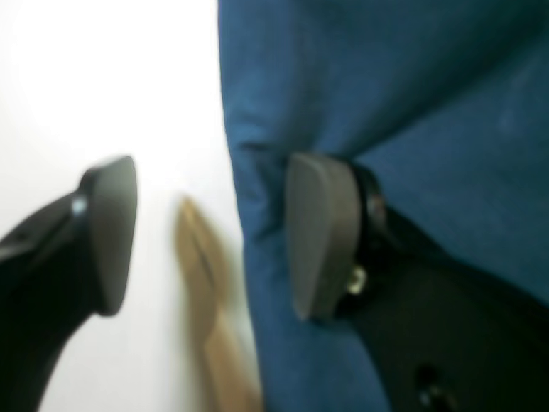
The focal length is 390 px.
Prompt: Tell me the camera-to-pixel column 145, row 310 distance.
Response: 12.4 centimeters

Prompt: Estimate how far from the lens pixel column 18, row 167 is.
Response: 12.0 centimeters

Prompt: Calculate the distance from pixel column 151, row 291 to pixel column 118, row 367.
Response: 3.0 centimeters

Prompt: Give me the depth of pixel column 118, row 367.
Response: 12.6 centimeters

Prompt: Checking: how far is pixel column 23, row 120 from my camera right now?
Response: 11.8 centimeters

